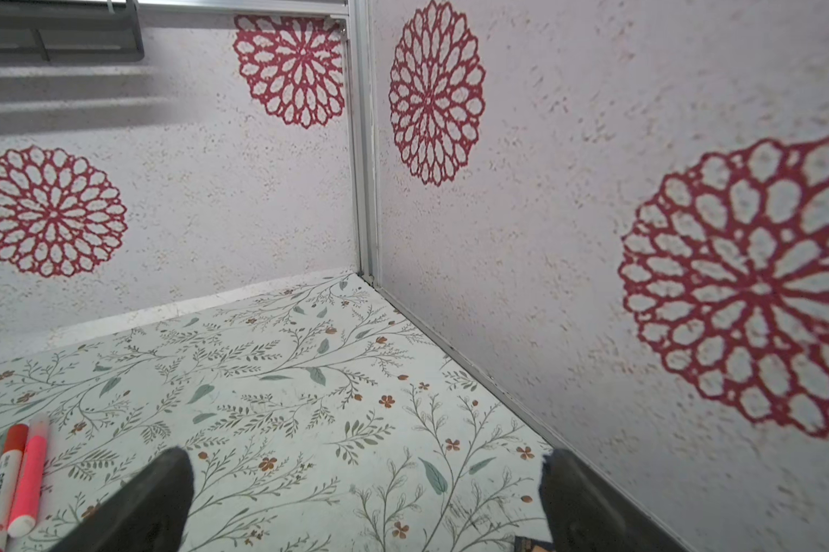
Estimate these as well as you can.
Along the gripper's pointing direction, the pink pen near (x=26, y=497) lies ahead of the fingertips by 12.1 centimeters.
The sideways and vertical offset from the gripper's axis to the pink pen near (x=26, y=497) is 27.2 centimeters to the left and 20.2 centimeters down.
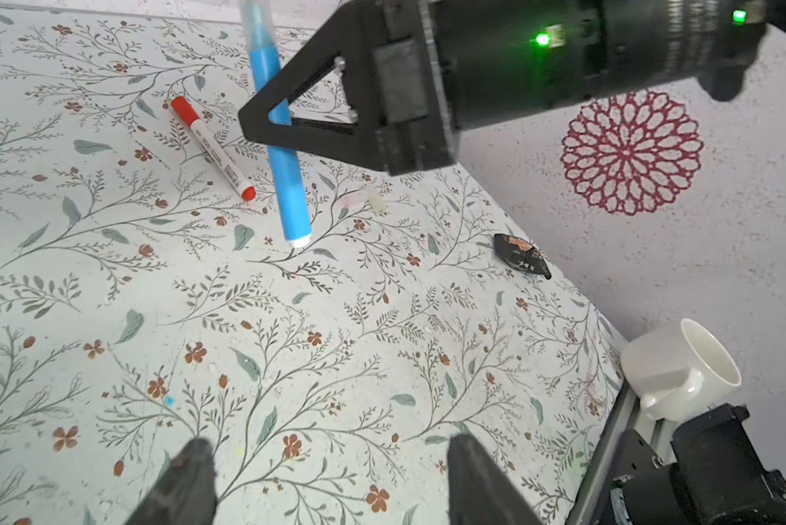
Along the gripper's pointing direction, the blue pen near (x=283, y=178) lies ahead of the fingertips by 15.3 centimeters.
